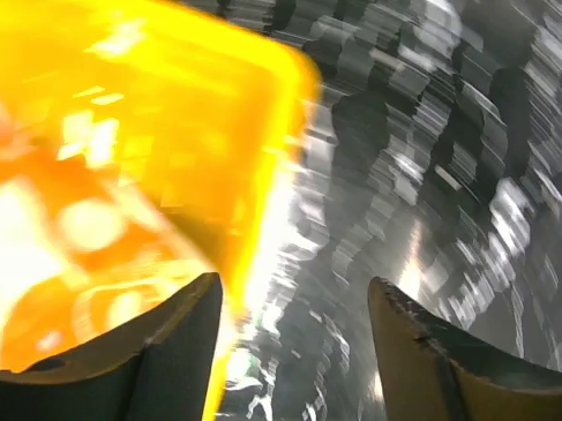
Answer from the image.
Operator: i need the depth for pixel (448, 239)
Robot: approx. 32.0 centimeters
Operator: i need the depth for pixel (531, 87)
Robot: approx. 31.7 centimeters
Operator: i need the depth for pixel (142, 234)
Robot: approx. 24.1 centimeters
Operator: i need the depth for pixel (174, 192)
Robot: approx. 27.4 centimeters
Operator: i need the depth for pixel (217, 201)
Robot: approx. 27.3 centimeters
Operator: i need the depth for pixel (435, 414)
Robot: approx. 7.6 centimeters
